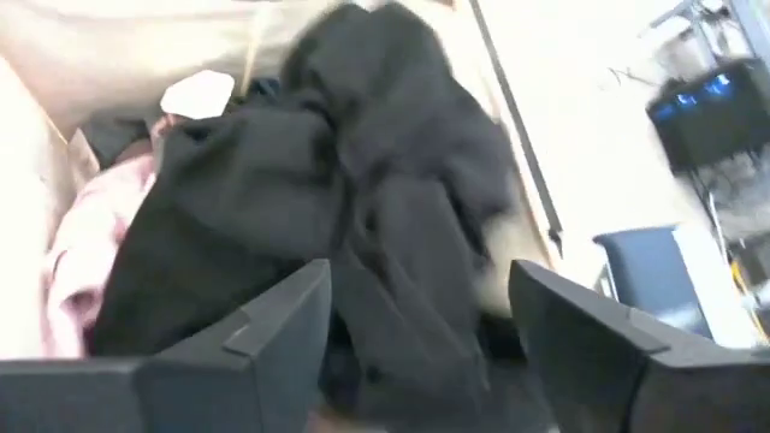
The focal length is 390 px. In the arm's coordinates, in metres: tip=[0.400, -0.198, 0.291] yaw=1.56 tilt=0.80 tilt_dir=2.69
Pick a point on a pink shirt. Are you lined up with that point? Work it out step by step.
Pink shirt: at (89, 245)
Spot straight below the gripper: (337, 312)
Gap right in the image ~ -0.120 m
Gap up in the image ~ 0.037 m
Image right, in the arm's axes = (cos(yaw), sin(yaw)) = (cos(1.56), sin(1.56)) = (0.011, 1.000)
Image up, in the arm's axes = (-sin(yaw), cos(yaw)) = (-1.000, 0.011)
Move = gap right * image right + gap up * image up = -0.120 * (0.011, 1.000) + 0.037 * (-1.000, 0.011) = (-0.038, -0.120) m
Target = tip + move = (0.400, -0.198) + (-0.038, -0.120) = (0.362, -0.318) m
Length of the move = sqrt((-0.038)**2 + (-0.120)**2) = 0.126 m
Lined up (within 0.02 m)? 0.126 >= 0.02, so no
